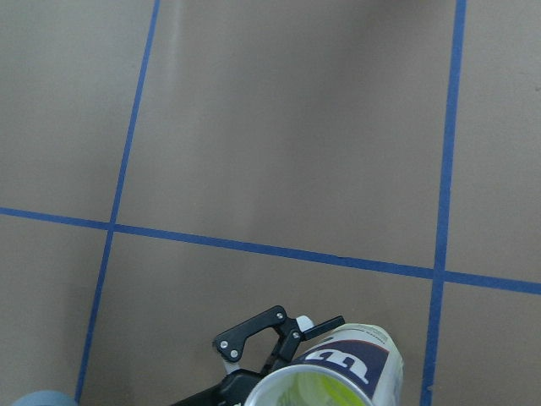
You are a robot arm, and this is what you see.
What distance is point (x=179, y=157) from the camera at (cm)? 49.7 centimeters.
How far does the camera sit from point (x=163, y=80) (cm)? 52.6 centimeters.
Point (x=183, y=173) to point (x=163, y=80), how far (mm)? 137 millimeters.
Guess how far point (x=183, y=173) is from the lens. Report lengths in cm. 49.1 centimeters.
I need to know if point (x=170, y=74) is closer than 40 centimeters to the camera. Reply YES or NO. NO.
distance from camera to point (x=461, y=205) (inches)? 14.8 inches.
